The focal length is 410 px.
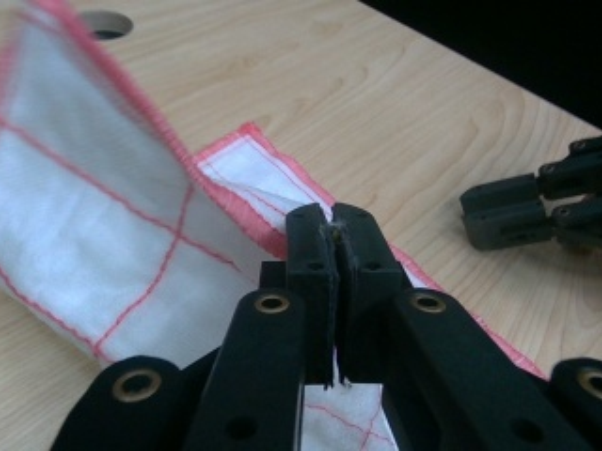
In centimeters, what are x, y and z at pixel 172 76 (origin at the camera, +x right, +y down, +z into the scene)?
(-9.4, -10.9, 29.5)

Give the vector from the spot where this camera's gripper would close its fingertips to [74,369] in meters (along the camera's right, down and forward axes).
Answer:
(-0.097, 0.050, 0.046)

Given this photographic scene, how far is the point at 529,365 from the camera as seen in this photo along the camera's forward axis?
0.195 meters

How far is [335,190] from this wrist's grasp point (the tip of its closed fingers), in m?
0.139

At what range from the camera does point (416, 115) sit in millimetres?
317

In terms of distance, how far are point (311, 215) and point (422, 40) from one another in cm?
35.8

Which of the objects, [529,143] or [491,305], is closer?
[491,305]

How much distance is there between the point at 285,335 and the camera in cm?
6.5

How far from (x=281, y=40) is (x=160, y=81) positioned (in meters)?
0.121

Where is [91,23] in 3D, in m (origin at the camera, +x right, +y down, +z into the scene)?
(-0.176, -0.170, 0.335)

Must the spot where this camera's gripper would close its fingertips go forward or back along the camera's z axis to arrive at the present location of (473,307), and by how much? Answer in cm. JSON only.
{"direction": "forward", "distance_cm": 10.0}

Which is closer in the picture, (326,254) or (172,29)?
(326,254)

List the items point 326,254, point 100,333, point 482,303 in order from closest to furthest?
1. point 326,254
2. point 100,333
3. point 482,303

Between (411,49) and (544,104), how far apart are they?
12.7 cm

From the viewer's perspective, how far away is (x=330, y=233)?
100mm

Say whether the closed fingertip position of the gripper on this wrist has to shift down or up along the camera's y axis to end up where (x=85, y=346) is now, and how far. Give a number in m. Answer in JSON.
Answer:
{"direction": "down", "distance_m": 0.041}

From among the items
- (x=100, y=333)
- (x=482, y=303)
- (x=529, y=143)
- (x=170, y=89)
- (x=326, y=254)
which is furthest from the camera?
(x=529, y=143)

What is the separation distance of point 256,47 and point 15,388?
0.954 feet

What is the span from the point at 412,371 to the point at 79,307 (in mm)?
150

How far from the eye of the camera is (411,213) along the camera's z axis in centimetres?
24.8

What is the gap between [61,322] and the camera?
0.163 m

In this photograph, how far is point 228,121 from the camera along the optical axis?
0.274 meters

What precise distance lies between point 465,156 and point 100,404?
11.41 inches

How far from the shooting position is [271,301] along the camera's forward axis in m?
0.075

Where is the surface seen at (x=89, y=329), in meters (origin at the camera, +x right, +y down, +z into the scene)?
(-0.086, 0.043, 0.163)

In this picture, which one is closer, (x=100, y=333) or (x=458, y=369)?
(x=458, y=369)

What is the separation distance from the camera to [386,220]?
0.241 meters
